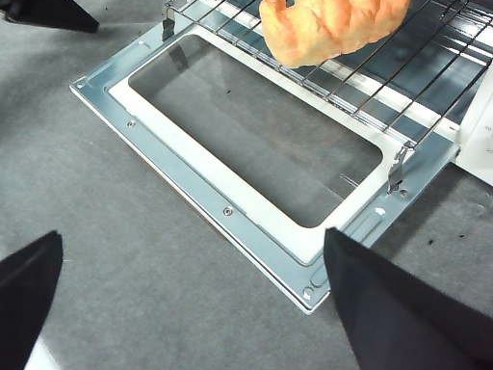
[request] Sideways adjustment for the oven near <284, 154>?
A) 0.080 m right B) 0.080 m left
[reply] A
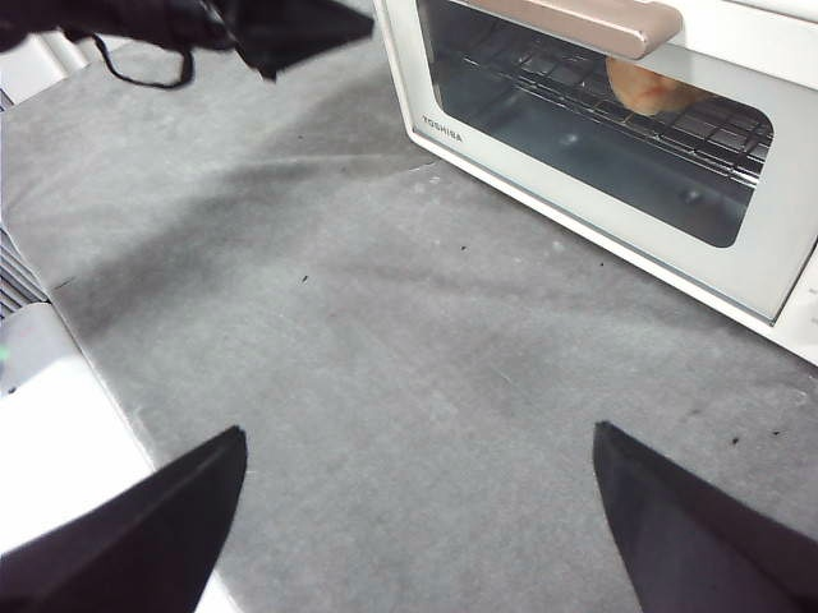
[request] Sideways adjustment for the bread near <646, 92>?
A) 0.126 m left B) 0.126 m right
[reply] B
